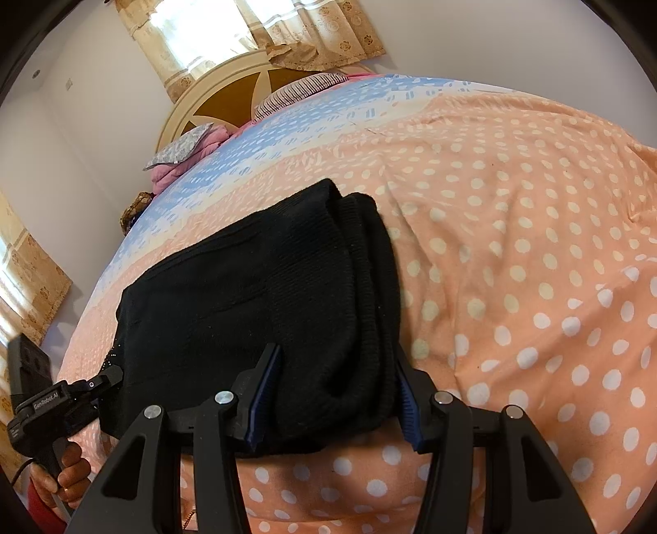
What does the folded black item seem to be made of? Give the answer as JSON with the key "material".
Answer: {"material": "fabric"}
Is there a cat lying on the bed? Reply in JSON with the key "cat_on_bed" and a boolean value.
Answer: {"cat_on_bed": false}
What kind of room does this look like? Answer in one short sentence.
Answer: It looks like a bedroom.
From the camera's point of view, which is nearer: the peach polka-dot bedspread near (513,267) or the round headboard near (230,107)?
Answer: The peach polka-dot bedspread.
